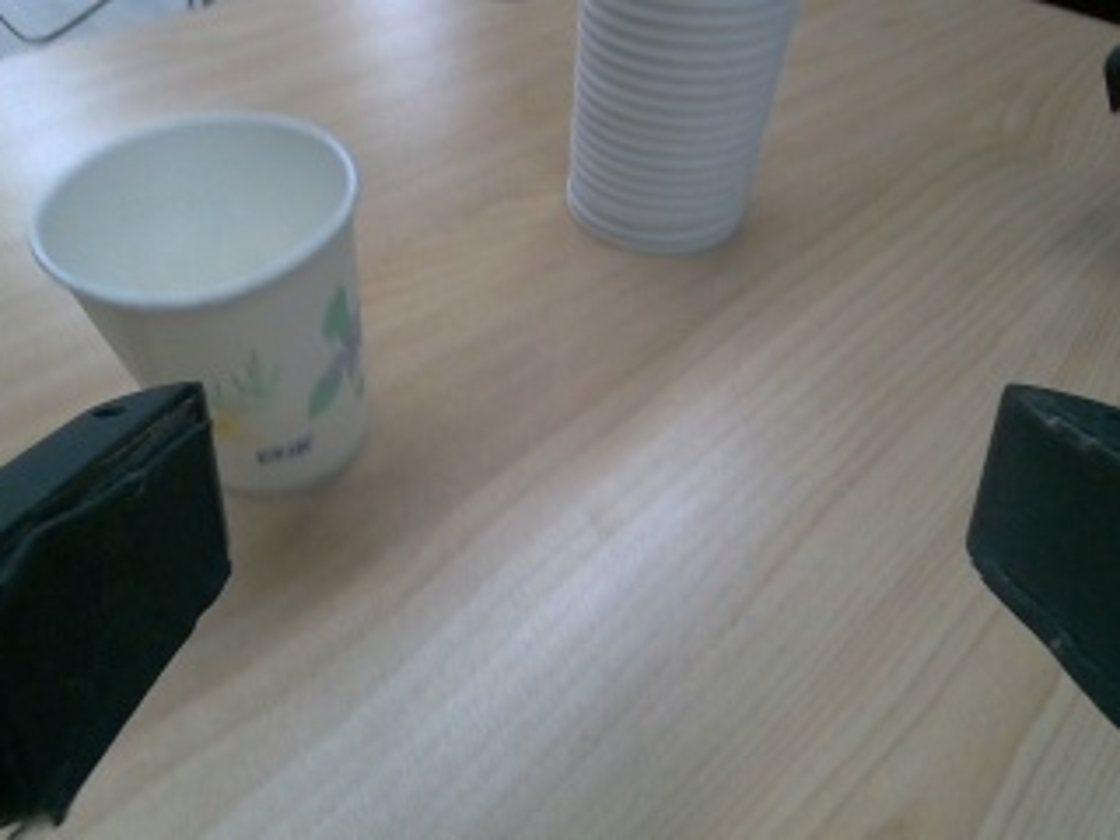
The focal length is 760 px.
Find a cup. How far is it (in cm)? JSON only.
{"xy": [190, 236], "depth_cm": 20.8}
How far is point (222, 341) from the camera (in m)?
0.160
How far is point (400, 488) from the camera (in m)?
0.216
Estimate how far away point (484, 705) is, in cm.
17.7
